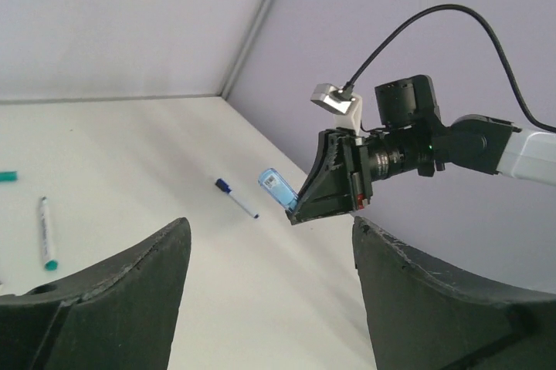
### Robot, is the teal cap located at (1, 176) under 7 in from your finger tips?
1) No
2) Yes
1

